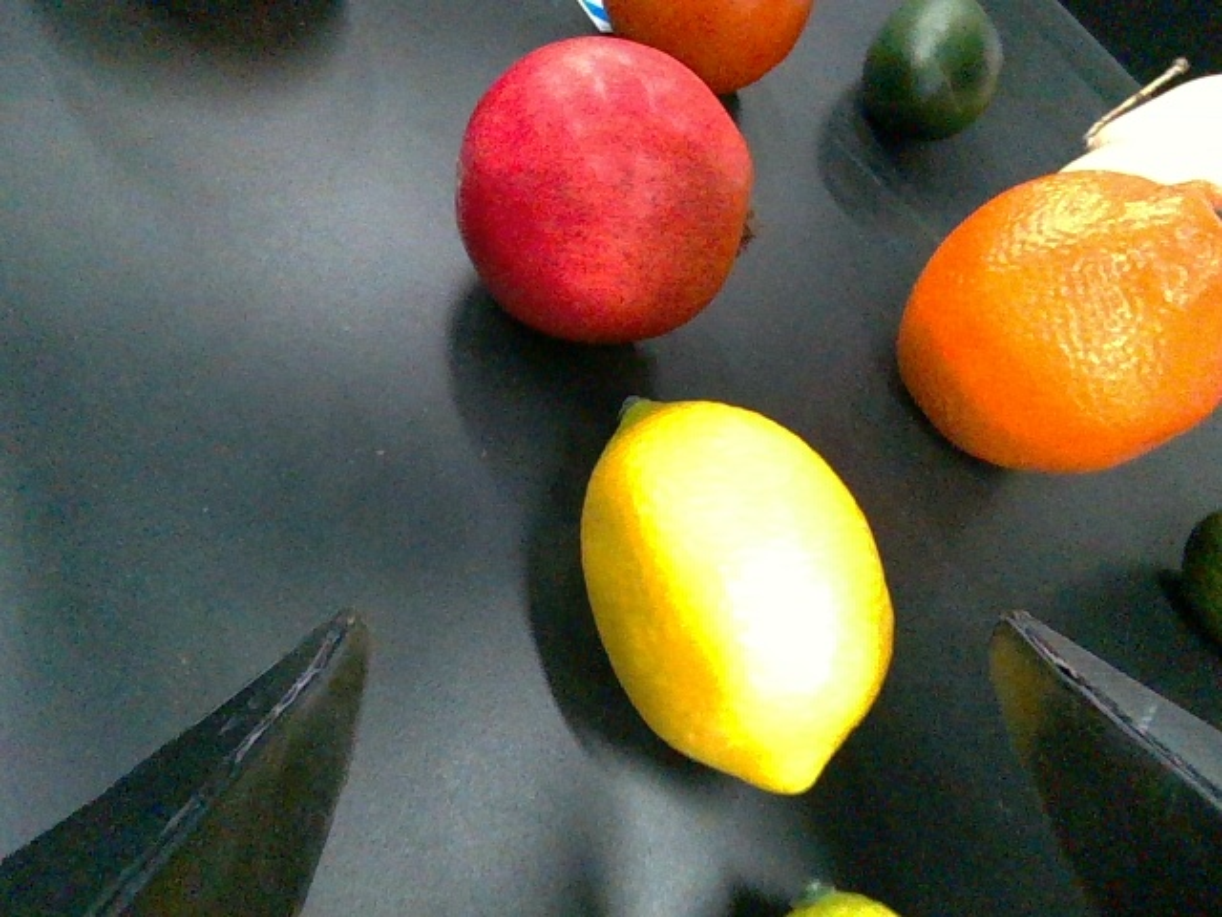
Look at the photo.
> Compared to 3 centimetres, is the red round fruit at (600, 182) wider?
Yes.
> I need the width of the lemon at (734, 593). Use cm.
7.0 centimetres.
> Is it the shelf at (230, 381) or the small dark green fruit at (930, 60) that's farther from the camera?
The small dark green fruit.
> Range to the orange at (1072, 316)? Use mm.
206 millimetres.
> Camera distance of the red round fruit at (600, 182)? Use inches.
6.6 inches.
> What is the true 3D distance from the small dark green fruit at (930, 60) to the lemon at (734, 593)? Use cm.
28.2 centimetres.
